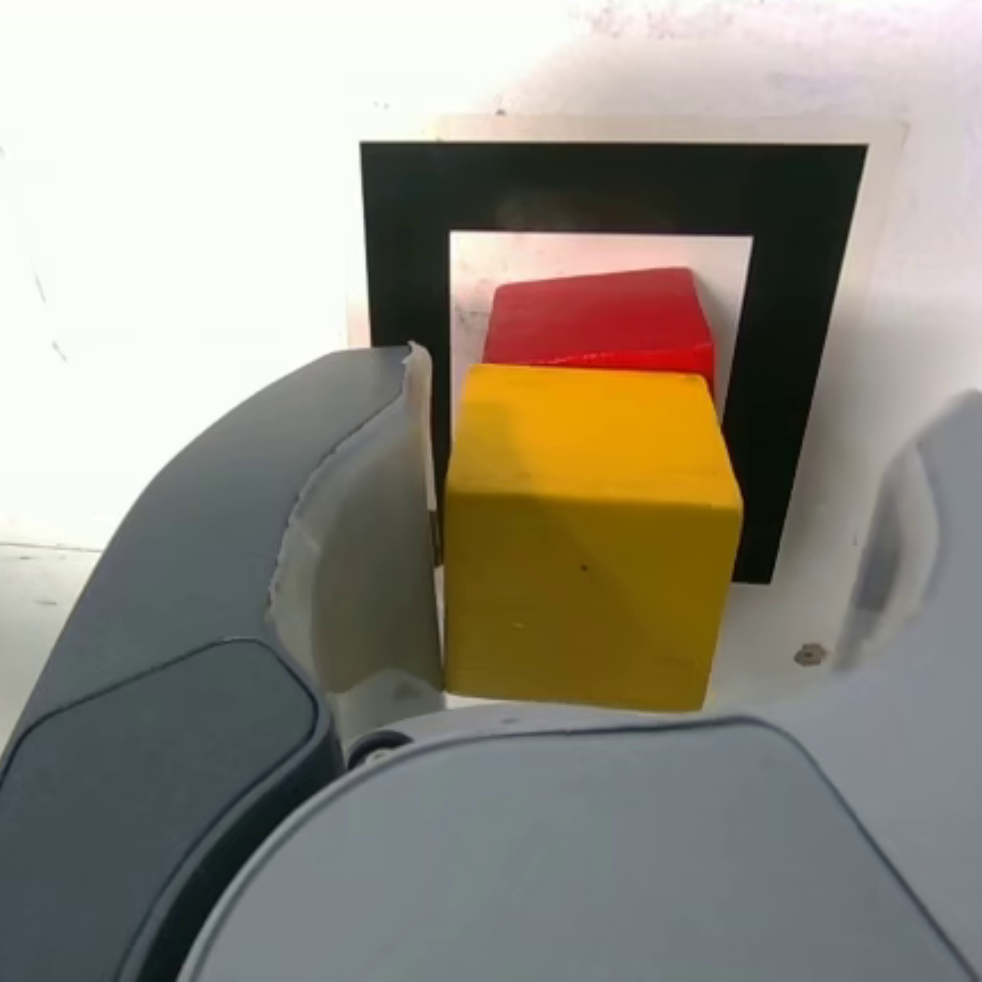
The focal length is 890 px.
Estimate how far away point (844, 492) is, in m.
0.204
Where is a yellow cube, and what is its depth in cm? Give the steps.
Position in the image: (592, 533)
Endpoints: (445, 526), (737, 547)
Size in pixels = sqrt((737 - 445)^2 + (547 - 526)^2) = 293 px
Real size ≈ 4.0 cm
Depth = focal length * real size / size in pixels = 890 * 4.0 / 293 = 12.2 cm
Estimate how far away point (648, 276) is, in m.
0.182
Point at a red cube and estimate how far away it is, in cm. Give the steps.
Position in the image: (601, 321)
Endpoints: (493, 304), (710, 330)
Size in pixels = sqrt((710 - 493)^2 + (330 - 304)^2) = 219 px
Real size ≈ 4.3 cm
Depth = focal length * real size / size in pixels = 890 * 4.3 / 219 = 17.5 cm
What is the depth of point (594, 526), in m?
0.123
